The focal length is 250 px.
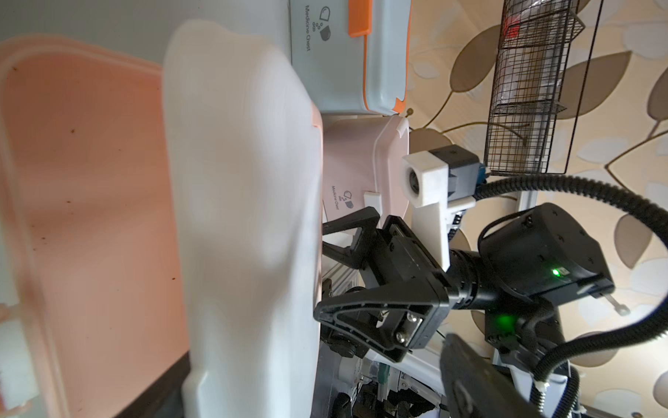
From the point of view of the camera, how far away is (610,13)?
0.458 metres

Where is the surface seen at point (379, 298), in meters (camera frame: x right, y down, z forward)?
(0.033, 0.060, 0.180)

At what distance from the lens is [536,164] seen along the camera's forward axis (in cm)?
51.8

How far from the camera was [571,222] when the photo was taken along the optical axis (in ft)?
0.645

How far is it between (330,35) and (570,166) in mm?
556

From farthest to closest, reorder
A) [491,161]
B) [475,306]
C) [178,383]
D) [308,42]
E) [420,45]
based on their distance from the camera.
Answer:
[420,45], [491,161], [308,42], [475,306], [178,383]

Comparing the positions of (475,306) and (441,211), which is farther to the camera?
(475,306)

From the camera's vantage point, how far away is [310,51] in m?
0.353

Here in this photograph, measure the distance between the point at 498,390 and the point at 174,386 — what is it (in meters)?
0.089

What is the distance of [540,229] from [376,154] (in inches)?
10.17

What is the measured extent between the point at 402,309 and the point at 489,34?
2.096 ft

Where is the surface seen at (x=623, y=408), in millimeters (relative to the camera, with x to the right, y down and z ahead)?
(659, 424, 569)

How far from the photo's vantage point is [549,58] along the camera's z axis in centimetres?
46.8

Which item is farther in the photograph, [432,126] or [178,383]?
[432,126]

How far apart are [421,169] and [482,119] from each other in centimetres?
52.7

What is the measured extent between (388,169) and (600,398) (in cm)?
73.8

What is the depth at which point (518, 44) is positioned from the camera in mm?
455

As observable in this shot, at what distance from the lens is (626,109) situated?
47.3 centimetres

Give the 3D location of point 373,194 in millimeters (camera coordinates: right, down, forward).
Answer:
(72, -24, 446)

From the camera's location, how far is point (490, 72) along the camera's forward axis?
560mm

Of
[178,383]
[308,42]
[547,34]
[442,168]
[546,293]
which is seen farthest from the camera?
[547,34]

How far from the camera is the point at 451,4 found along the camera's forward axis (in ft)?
1.867

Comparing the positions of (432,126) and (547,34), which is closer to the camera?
(547,34)
